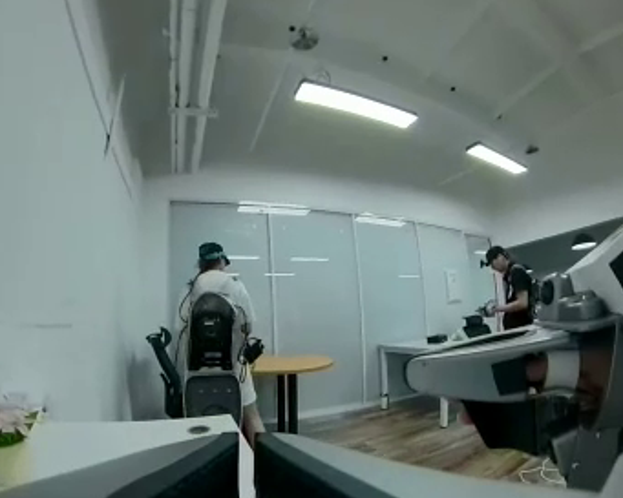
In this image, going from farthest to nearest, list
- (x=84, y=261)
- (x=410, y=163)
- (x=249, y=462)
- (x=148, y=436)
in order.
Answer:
(x=410, y=163)
(x=84, y=261)
(x=148, y=436)
(x=249, y=462)

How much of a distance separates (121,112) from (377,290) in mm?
3086

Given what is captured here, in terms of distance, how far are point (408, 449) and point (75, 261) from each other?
7.945 ft

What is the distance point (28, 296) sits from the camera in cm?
48.5

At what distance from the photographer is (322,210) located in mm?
3260

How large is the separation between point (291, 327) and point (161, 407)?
1.52m

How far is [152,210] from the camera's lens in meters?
2.36

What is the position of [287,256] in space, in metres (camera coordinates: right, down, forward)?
(-0.244, 0.073, 2.923)

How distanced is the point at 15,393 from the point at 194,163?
8.281 ft

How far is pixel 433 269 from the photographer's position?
3.92 m

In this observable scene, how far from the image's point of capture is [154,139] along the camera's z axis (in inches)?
100.67

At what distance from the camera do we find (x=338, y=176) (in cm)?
349.4

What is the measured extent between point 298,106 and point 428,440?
3.46m

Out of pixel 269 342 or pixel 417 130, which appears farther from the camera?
pixel 417 130

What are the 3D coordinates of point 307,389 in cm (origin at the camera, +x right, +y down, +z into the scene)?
(1.0, 145.8, 267.2)

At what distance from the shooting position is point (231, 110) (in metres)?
2.94

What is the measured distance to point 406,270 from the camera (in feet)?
12.01

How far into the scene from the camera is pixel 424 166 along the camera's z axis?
432.5 centimetres

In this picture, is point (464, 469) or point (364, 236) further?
point (364, 236)

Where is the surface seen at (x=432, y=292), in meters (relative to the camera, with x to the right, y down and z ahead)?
(1.676, 0.556, 3.806)

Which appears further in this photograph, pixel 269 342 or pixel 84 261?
pixel 269 342

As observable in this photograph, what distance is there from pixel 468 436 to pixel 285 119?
3.63 m

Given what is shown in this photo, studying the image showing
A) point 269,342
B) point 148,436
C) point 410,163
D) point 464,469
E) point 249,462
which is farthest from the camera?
point 410,163
